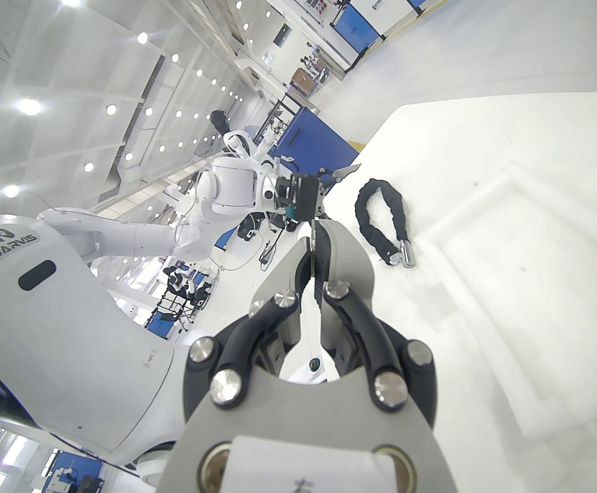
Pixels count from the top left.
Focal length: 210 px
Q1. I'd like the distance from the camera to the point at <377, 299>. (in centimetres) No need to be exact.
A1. Close to 40 cm.

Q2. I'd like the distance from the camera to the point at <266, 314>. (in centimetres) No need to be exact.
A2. Close to 8 cm.

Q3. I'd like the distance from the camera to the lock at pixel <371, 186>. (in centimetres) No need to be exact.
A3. Close to 58 cm.

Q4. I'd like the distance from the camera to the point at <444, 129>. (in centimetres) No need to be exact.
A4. Close to 49 cm.

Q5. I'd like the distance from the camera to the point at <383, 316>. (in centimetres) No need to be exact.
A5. Close to 37 cm.

